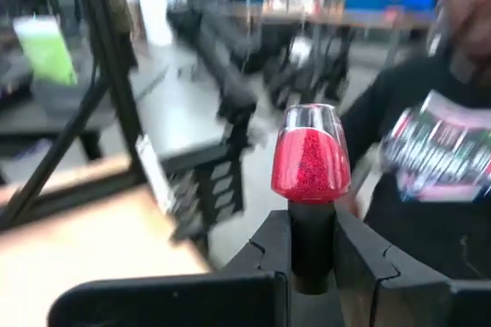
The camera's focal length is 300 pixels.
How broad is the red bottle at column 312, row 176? ~2.2 centimetres
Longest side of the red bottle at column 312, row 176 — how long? ~3.1 centimetres
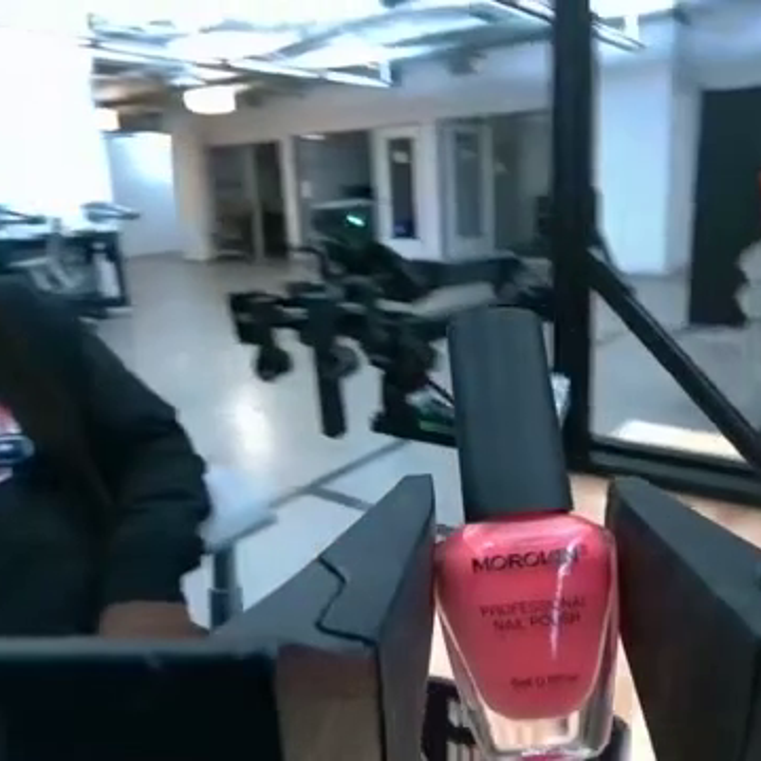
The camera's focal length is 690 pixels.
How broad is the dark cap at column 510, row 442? ~1.5 centimetres
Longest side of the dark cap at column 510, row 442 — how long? ~3.2 centimetres
